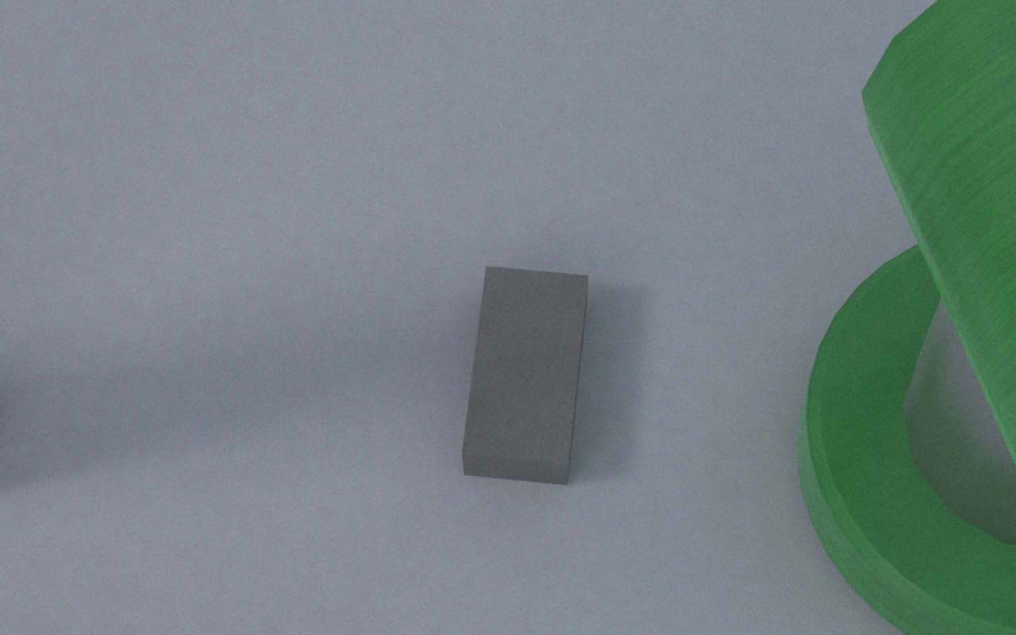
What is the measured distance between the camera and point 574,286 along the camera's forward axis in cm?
68.3

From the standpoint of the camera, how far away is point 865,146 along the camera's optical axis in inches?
28.53

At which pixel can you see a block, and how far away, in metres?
(525,375), 0.670 metres

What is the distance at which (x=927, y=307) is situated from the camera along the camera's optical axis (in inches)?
25.98

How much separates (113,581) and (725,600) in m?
0.194

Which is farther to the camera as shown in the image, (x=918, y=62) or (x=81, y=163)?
(x=81, y=163)

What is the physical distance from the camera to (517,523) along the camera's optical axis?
26.35 inches

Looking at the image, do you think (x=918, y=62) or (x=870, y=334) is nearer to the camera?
(x=918, y=62)

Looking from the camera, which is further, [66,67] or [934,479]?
[66,67]

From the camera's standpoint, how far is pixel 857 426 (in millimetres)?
643

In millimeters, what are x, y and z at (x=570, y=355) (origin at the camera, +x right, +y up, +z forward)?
(20, -12, 673)

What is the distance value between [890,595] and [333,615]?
0.567 feet

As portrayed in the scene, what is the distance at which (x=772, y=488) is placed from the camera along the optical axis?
673 millimetres

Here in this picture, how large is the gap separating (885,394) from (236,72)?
10.16 inches

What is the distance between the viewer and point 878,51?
741 mm

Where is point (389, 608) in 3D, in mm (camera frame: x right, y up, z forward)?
(-37, -92, 658)

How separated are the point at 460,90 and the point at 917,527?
0.228 m

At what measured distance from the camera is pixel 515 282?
68.4cm
